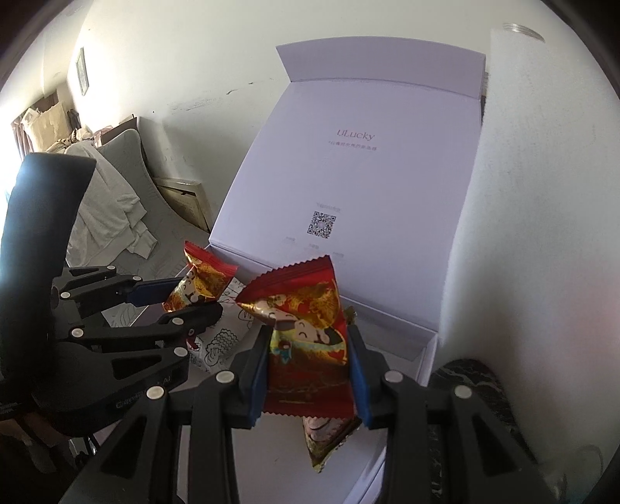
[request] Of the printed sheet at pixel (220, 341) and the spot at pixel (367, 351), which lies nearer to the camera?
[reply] The spot at pixel (367, 351) is closest.
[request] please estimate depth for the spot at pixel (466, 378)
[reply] About 16.6 cm from the camera.
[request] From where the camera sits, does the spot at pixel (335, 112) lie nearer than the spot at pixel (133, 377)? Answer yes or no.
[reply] no
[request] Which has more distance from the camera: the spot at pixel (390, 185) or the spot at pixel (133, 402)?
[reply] The farther one is the spot at pixel (390, 185).
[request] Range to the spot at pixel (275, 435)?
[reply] That's 15.2 cm.
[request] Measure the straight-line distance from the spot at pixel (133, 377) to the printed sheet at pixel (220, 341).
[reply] roughly 10.1 cm
